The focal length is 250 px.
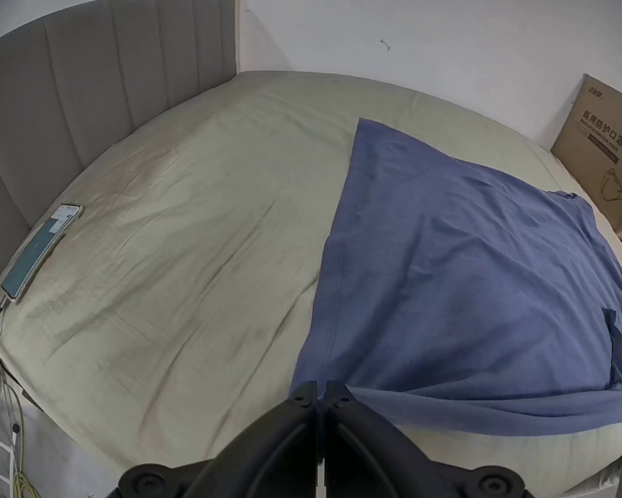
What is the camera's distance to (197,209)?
0.257m

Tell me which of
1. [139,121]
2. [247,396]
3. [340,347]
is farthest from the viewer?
[139,121]

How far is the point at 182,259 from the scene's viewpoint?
0.211 metres

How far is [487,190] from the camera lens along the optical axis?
0.309m

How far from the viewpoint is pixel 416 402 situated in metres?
0.122

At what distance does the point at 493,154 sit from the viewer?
470 mm

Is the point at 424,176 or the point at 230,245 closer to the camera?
the point at 230,245

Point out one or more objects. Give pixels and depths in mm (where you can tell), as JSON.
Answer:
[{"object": "blue cloth", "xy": [470, 279], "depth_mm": 202}, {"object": "phone", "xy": [41, 255]}, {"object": "grey headboard", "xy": [60, 98]}]

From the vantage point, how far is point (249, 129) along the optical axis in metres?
0.406

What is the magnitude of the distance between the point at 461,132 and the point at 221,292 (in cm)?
66.4

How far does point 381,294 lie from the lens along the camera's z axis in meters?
0.189

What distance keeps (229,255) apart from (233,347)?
8.7 centimetres

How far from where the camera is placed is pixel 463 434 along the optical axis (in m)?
0.116

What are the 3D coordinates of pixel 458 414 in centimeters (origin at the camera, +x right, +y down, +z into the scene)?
(9.5, 10.5, 11.7)

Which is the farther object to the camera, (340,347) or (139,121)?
(139,121)

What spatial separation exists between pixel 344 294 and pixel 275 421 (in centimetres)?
13.1

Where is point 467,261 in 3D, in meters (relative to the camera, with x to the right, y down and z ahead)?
(0.155, 0.009, 0.217)

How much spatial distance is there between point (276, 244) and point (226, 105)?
0.471 m
